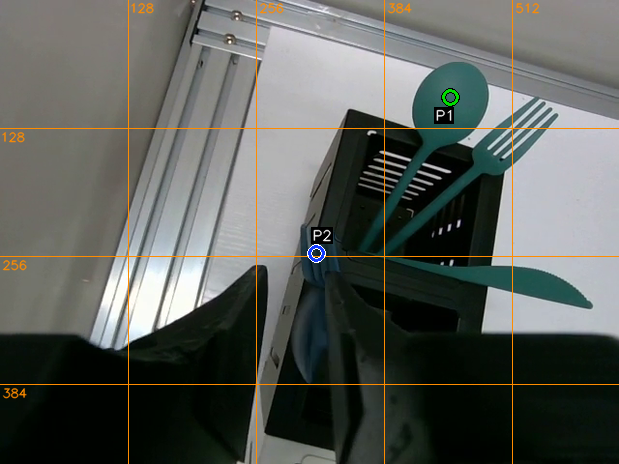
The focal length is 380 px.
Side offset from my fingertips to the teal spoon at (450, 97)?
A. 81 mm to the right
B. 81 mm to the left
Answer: A
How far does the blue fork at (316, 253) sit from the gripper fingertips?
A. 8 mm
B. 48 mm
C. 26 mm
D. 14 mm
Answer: C
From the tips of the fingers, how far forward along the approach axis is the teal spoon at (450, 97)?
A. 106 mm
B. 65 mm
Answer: A
